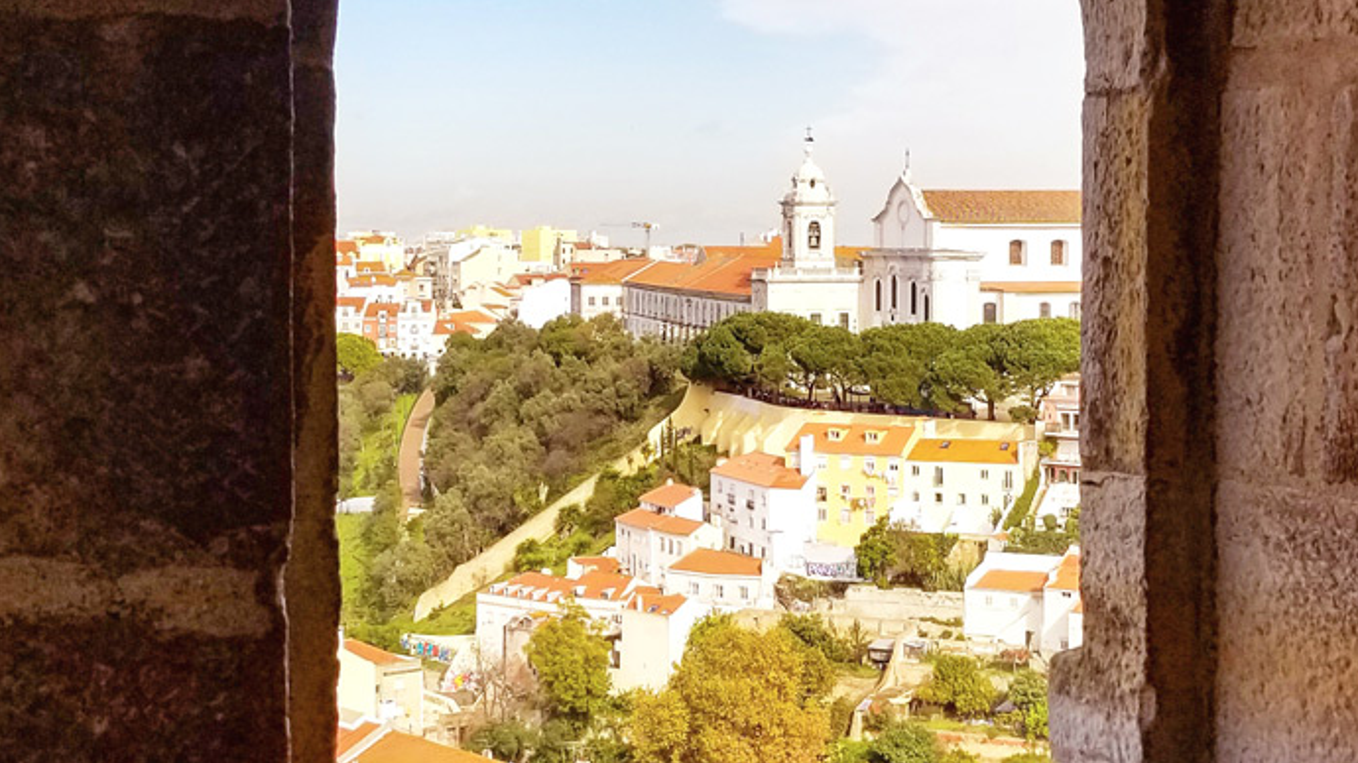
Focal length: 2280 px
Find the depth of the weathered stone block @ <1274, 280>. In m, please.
2.10 metres
